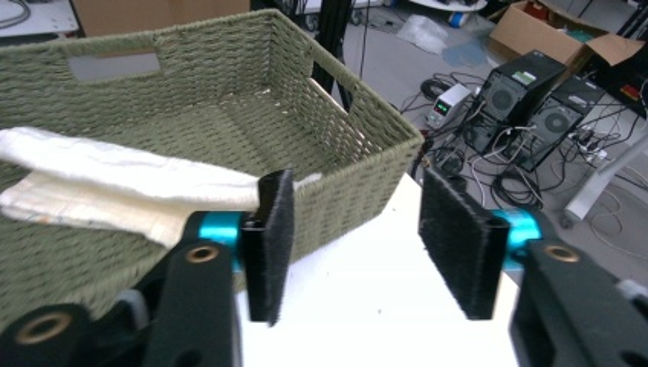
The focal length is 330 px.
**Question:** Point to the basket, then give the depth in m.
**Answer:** (336, 153), 0.41 m

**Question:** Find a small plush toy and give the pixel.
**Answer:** I can't find the small plush toy in this picture.

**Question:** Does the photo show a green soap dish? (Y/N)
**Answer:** N

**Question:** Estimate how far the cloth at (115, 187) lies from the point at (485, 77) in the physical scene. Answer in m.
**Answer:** Around 2.20 m.

